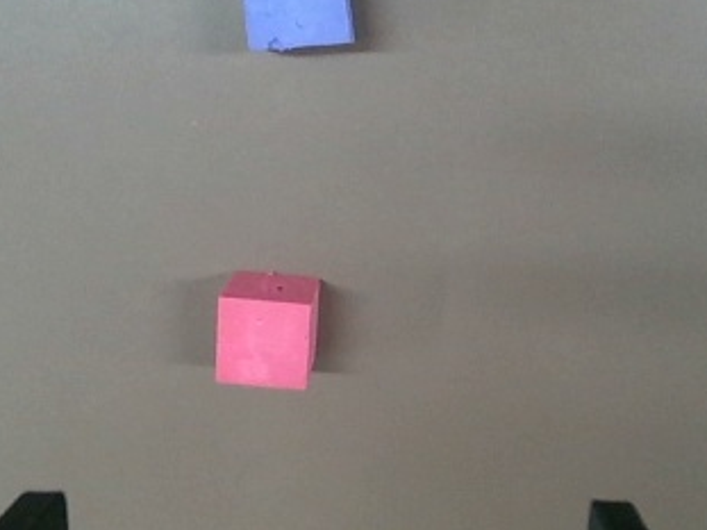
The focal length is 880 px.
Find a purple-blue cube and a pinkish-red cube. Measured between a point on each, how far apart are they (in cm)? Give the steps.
Purple-blue cube: pixel (296, 1), depth ≈ 52.4 cm
Pinkish-red cube: pixel (267, 330), depth ≈ 56.7 cm
Gap in the image plane ≈ 20.3 cm
Depth gap = 56.7 − 52.4 = 4.3 cm
Distance = √(gap in the image plane² + depth gap²) = √(20.3² + 4.3²) = 20.8 cm
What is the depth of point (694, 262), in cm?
61.1
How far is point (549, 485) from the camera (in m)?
0.647
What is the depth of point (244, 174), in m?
0.604
